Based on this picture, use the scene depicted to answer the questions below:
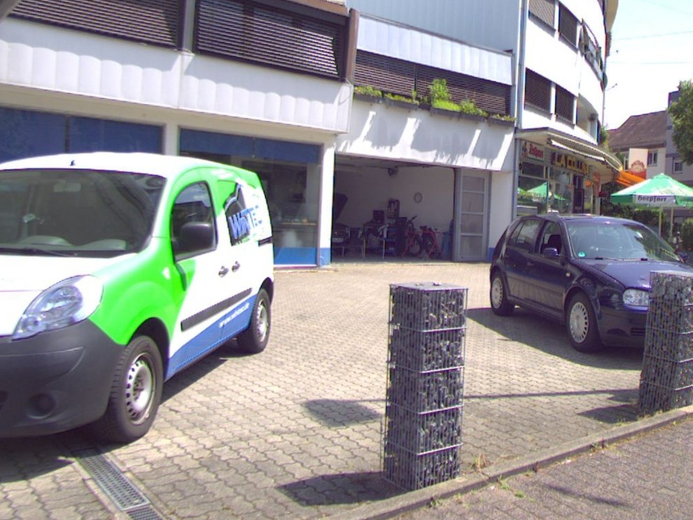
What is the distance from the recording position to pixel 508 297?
368 inches

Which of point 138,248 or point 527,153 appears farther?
point 527,153

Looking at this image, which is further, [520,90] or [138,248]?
[520,90]

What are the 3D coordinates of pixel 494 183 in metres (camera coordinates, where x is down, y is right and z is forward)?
(-2.20, 4.40, 20.28)

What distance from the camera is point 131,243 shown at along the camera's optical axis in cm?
482

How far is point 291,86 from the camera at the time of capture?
48.9ft

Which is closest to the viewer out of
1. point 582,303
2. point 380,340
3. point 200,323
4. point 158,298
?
point 158,298

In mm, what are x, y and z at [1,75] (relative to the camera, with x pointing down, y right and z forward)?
(-2912, -5578, 12172)

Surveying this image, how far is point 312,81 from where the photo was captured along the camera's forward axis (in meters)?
15.2

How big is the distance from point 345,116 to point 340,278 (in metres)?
3.83

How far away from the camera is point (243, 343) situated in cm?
697

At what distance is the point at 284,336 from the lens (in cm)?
785

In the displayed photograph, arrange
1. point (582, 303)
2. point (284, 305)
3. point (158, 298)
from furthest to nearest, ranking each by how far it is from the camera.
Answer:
point (284, 305)
point (582, 303)
point (158, 298)

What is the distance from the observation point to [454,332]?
8117 millimetres

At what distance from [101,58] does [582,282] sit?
9.67 meters

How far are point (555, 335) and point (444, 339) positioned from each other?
1.33 m

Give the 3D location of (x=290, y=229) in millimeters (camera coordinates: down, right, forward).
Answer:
(-679, -1237, 16314)

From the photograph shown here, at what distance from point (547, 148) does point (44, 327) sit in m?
19.9

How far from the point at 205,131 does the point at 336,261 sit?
4488 mm

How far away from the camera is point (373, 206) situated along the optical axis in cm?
2341

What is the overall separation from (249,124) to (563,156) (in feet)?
38.9

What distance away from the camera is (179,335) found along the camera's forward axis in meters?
4.95
